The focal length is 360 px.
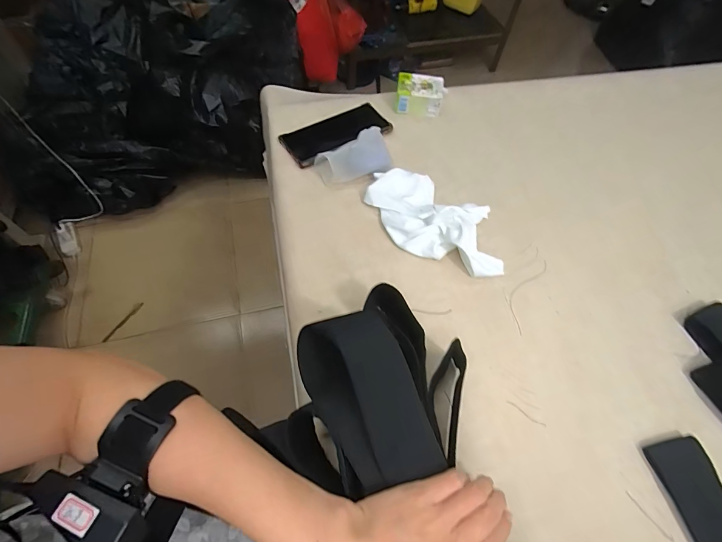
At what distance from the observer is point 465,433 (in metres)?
0.347

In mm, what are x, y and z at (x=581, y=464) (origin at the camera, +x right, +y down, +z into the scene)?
(208, 182, 337)

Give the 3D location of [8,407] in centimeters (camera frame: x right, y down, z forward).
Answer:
(-21.5, 8.3, 21.8)

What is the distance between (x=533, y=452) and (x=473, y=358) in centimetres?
10.1

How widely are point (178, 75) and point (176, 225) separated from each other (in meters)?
0.527

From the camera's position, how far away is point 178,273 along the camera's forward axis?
137.8 centimetres

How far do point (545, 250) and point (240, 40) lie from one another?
3.880ft

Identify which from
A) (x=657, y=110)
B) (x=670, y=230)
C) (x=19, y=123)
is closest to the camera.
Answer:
(x=670, y=230)

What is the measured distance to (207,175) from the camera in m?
1.381

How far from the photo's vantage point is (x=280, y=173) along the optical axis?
0.517m

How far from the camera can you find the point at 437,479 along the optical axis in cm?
26.5

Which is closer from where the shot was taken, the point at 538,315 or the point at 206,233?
the point at 538,315

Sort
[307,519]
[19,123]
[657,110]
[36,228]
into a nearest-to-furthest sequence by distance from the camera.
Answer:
[307,519] < [657,110] < [19,123] < [36,228]

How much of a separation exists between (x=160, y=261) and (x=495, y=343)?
52.57 inches

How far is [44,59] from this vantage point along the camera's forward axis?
114.8cm

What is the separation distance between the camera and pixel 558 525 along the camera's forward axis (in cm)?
31.3

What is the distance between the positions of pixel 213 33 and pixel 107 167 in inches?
22.05

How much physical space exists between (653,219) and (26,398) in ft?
2.277

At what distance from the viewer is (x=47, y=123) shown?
3.611 feet

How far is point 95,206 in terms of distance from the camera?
1.234 m

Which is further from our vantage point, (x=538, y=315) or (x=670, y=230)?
(x=670, y=230)

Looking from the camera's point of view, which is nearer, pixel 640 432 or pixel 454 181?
pixel 640 432

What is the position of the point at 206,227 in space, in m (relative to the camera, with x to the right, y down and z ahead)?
(-0.608, -0.171, 1.408)
